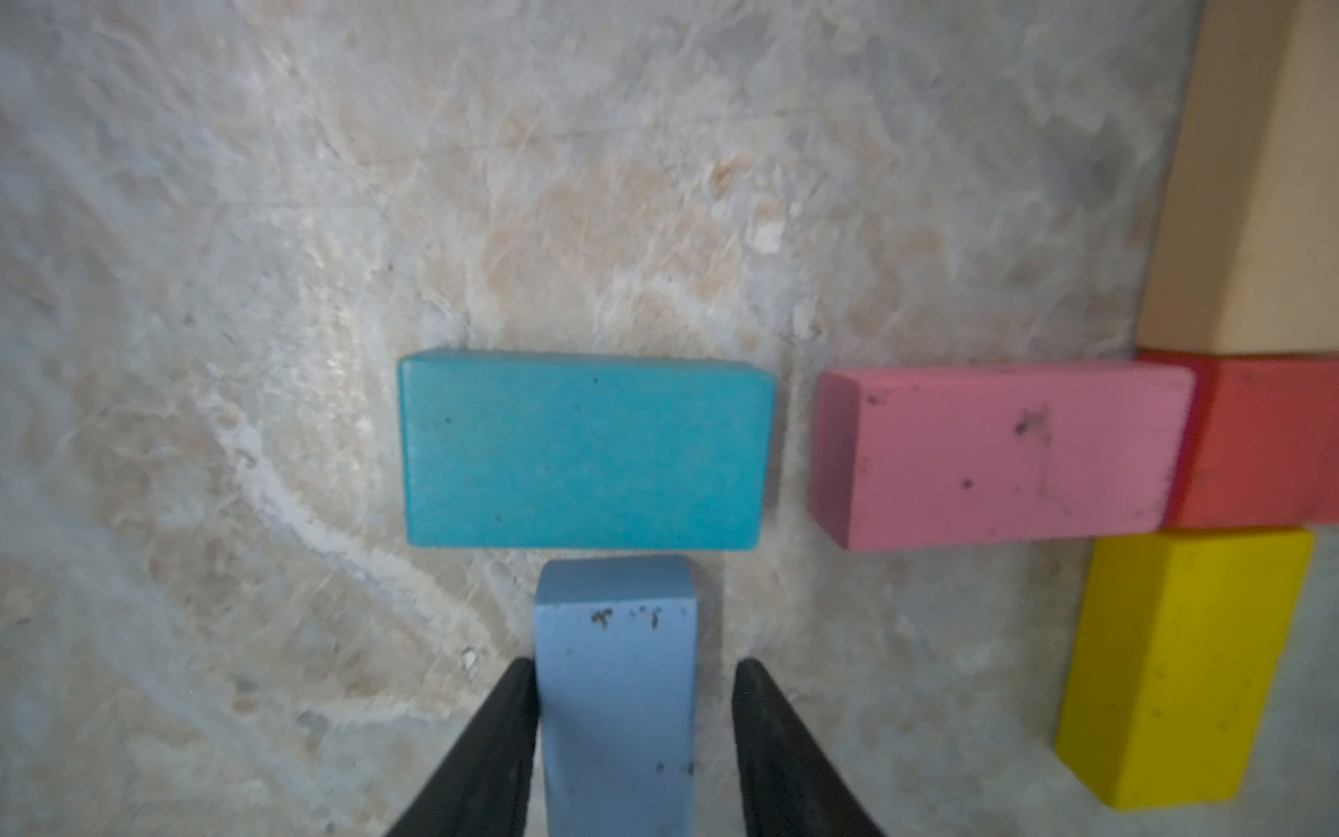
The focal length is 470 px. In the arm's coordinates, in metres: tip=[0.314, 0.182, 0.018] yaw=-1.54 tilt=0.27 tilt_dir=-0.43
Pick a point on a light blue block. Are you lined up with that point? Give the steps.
Light blue block: pixel (615, 690)
Spot straight below the gripper: (643, 685)
Gap right in the image ≈ -0.006 m
Gap up in the image ≈ 0.006 m
Image right, in the arm's axes = (cos(yaw), sin(yaw)) = (cos(-1.54), sin(-1.54)) = (0.031, -1.000)
Image up, in the arm's axes = (-sin(yaw), cos(yaw)) = (1.000, 0.031)
Move = gap right · image right + gap up · image up = -0.006 · (0.031, -1.000) + 0.006 · (1.000, 0.031) = (0.006, 0.006) m
New position = tip + move = (0.314, 0.182) + (0.006, 0.006) = (0.320, 0.188) m
Length of the move = √(0.006² + 0.006²) = 0.008 m
Lined up (within 0.02 m)? 0.008 < 0.02, so yes
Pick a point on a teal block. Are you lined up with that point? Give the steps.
Teal block: pixel (584, 450)
Spot straight below the gripper: (643, 685)
Gap right in the image ≈ -0.011 m
Gap up in the image ≈ 0.048 m
Image right, in the arm's axes = (cos(yaw), sin(yaw)) = (cos(-1.54), sin(-1.54)) = (0.031, -1.000)
Image up, in the arm's axes = (-sin(yaw), cos(yaw)) = (1.000, 0.031)
Move = gap right · image right + gap up · image up = -0.011 · (0.031, -1.000) + 0.048 · (1.000, 0.031) = (0.048, 0.012) m
New position = tip + move = (0.314, 0.182) + (0.048, 0.012) = (0.362, 0.194) m
Length of the move = √(0.048² + 0.012²) = 0.049 m
Lined up (within 0.02 m)? 0.049 ≥ 0.02, so no
